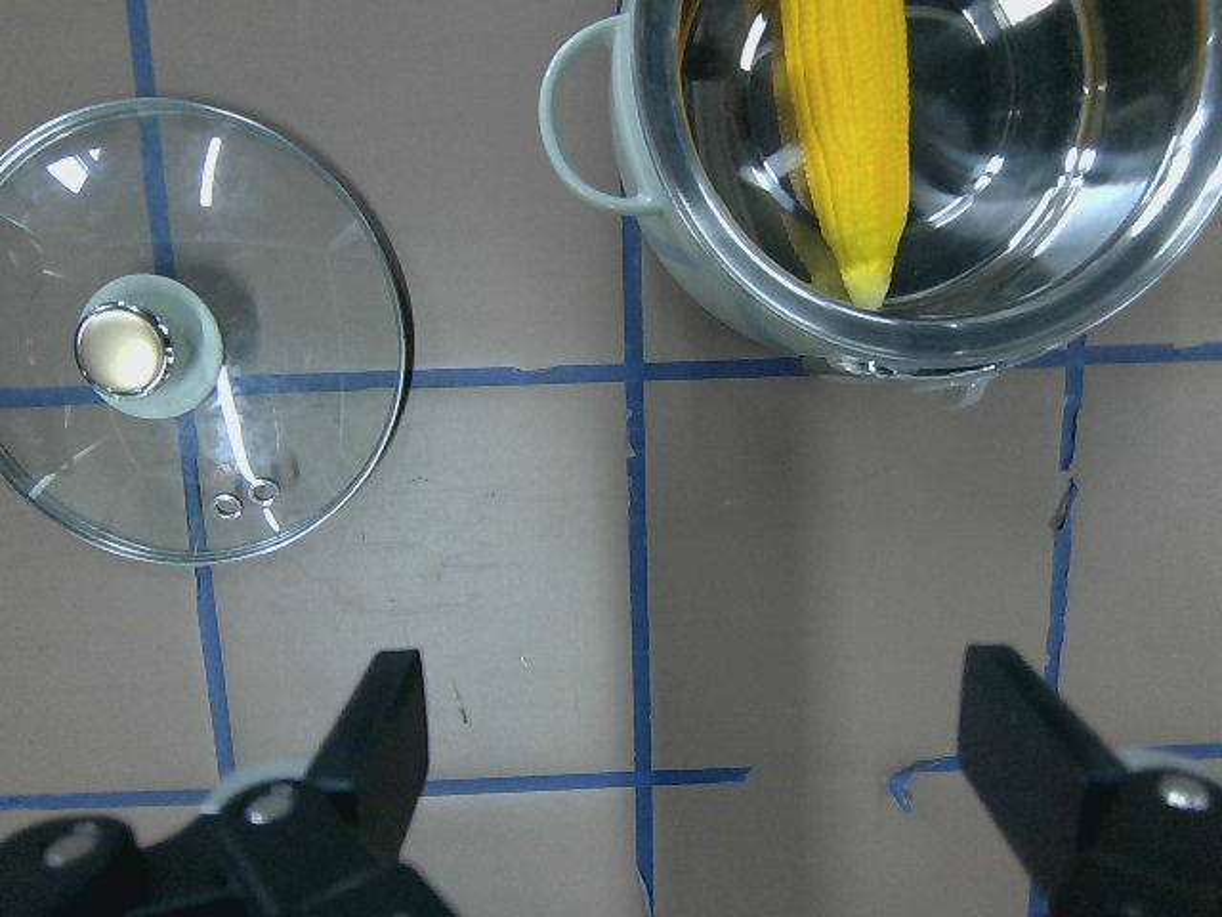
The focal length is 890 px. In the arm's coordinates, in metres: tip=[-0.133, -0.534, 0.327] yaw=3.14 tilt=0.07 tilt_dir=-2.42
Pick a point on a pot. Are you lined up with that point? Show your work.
Pot: pixel (1066, 132)
Spot straight below the gripper: (630, 430)
Gap right in the picture ≈ 0.194 m
Gap up in the picture ≈ 0.138 m
Picture right, in the arm's axes = (cos(yaw), sin(yaw)) = (cos(3.14), sin(3.14)) = (-1.000, 0.002)
Picture up, in the arm's axes = (-sin(yaw), cos(yaw)) = (-0.002, -1.000)
Move = gap right · picture right + gap up · picture up = 0.194 · (-1.000, 0.002) + 0.138 · (-0.002, -1.000) = (-0.194, -0.138) m
Target = tip + move = (-0.133, -0.534) + (-0.194, -0.138) = (-0.327, -0.672) m
Length of the move = √((-0.194)² + (-0.138)²) = 0.238 m
Lined up (within 0.02 m)? 0.238 ≥ 0.02, so no
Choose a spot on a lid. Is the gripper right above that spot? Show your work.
Lid: pixel (205, 316)
Spot straight below the gripper: (630, 430)
Gap right in the picture ≈ -0.206 m
Gap up in the picture ≈ 0.066 m
Picture right, in the arm's axes = (cos(yaw), sin(yaw)) = (cos(3.14), sin(3.14)) = (-1.000, 0.002)
Picture up, in the arm's axes = (-sin(yaw), cos(yaw)) = (-0.002, -1.000)
Move = gap right · picture right + gap up · picture up = -0.206 · (-1.000, 0.002) + 0.066 · (-0.002, -1.000) = (0.206, -0.066) m
Target = tip + move = (-0.133, -0.534) + (0.206, -0.066) = (0.073, -0.600) m
Length of the move = √(0.206² + (-0.066)²) = 0.216 m
Lined up (within 0.02 m)? 0.216 ≥ 0.02, so no
